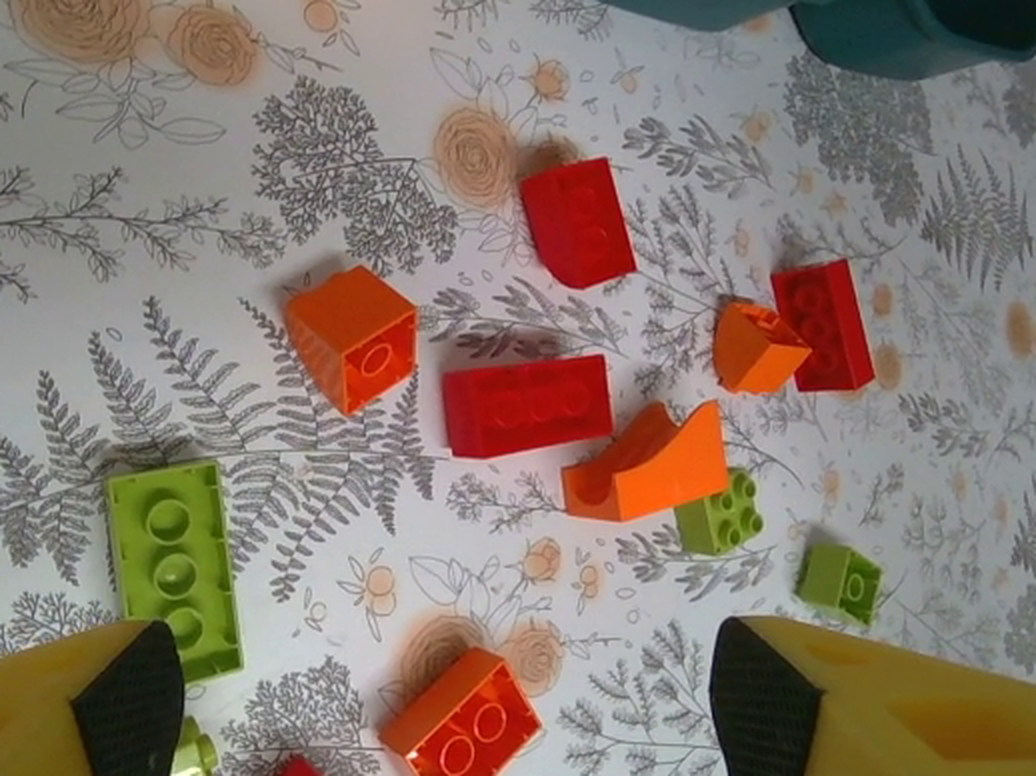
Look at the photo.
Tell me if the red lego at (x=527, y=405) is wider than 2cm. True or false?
True.
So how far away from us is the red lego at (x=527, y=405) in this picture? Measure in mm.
285mm.
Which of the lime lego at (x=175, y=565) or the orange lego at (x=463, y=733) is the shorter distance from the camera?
The lime lego.
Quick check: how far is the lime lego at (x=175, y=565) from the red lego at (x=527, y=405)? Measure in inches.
5.2in.
